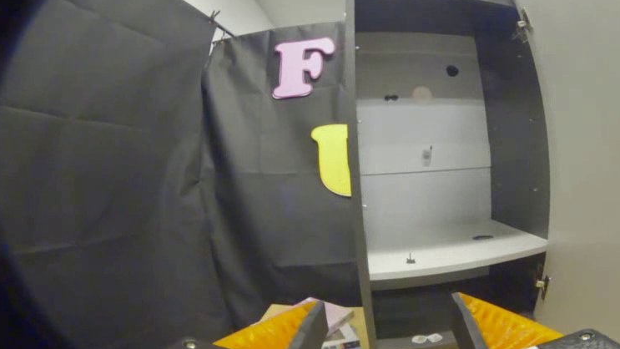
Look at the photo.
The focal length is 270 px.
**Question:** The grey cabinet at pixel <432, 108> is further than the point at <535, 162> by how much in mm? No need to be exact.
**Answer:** Approx. 242 mm

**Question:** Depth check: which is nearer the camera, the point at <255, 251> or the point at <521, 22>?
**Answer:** The point at <521, 22>

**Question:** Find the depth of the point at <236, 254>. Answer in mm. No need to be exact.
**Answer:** Approx. 1030 mm

